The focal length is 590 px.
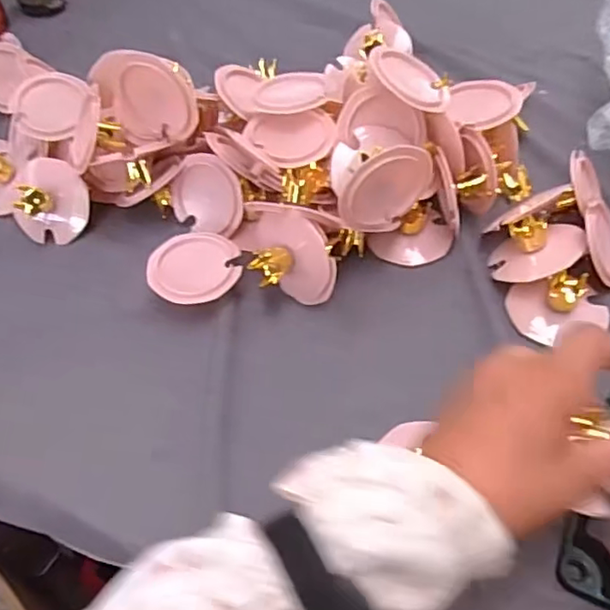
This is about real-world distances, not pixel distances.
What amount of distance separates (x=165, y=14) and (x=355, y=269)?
49.8cm

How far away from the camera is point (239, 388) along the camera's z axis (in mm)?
430

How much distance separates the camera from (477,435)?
0.869 ft

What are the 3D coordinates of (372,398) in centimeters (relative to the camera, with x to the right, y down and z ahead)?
(4.9, 6.9, 43.0)

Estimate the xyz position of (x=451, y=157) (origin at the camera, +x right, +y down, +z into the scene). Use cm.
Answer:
(12.5, -12.5, 51.4)

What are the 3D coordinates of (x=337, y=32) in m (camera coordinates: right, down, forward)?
(0.042, -0.354, 0.794)

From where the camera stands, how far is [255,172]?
1.642 ft

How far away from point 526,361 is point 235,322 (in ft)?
0.82

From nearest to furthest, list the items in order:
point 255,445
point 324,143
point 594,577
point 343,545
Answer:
1. point 343,545
2. point 594,577
3. point 255,445
4. point 324,143

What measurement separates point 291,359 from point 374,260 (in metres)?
0.13

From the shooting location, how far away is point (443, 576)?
240 mm

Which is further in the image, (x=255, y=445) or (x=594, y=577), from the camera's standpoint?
(x=255, y=445)

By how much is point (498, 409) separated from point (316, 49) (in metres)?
0.62

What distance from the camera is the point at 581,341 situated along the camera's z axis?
28.6 cm

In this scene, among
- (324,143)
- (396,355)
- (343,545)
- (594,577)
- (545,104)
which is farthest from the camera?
(545,104)

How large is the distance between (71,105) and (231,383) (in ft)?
1.11

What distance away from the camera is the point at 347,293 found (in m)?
0.49

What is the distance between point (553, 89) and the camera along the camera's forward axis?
697 mm

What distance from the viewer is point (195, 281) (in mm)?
474

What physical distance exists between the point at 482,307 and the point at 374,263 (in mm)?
100

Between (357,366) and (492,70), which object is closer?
(357,366)

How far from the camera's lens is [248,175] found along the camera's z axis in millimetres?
506

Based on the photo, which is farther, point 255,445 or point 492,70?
point 492,70
